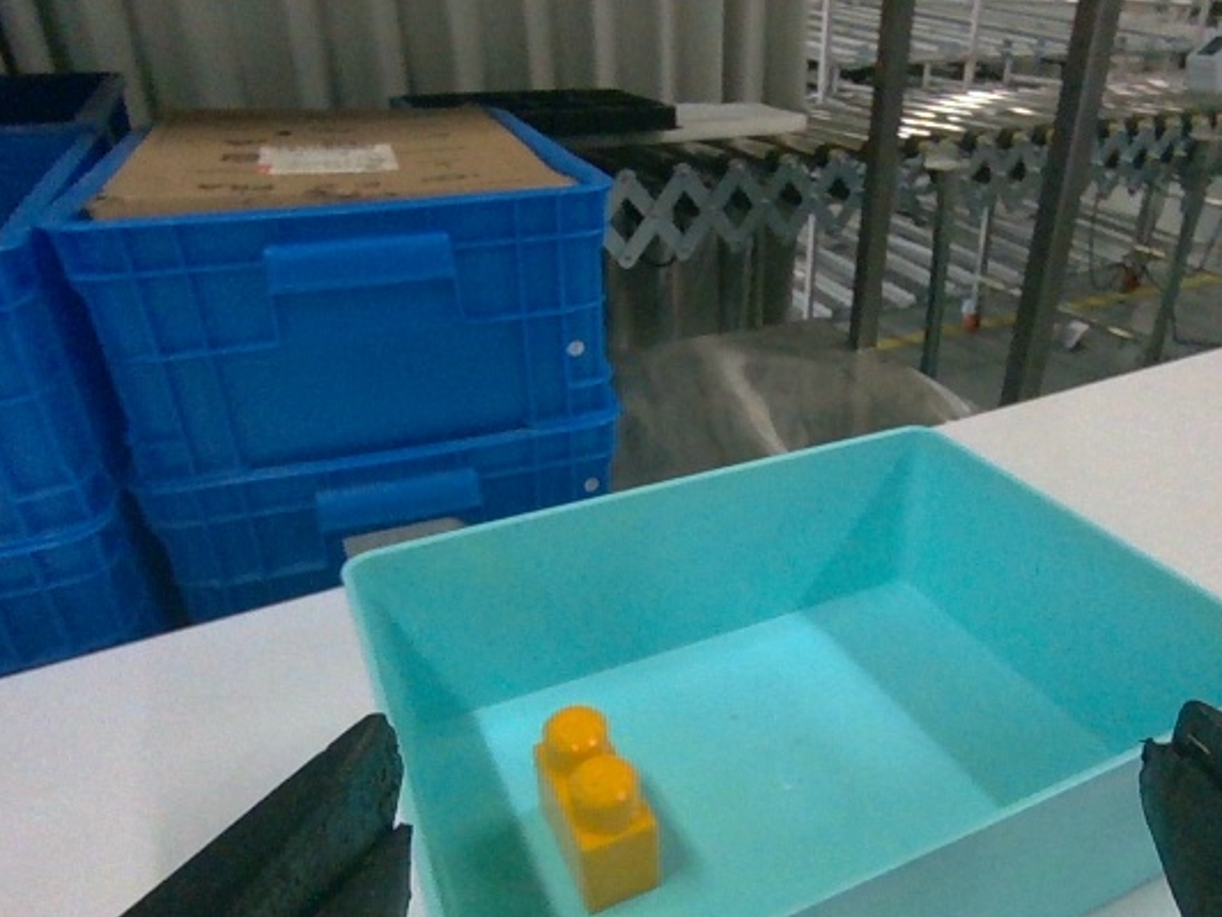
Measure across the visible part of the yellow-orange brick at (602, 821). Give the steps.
Actual size ≈ 7.9 cm
Edges: (554, 713), (636, 895)
Size in pixels = √((636 - 554)² + (895 - 713)²) = 200 px
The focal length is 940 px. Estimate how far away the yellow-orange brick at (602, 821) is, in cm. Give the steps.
Distance from the camera = focal length · actual size / size in pixels = 940 · 7.9 / 200 = 37.1 cm
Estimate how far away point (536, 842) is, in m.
0.40
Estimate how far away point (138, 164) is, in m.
0.65
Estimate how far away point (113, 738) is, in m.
0.46
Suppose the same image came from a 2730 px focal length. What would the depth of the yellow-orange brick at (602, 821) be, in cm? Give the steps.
Distance from the camera = focal length · actual size / size in pixels = 2730 · 7.9 / 200 = 107.8 cm
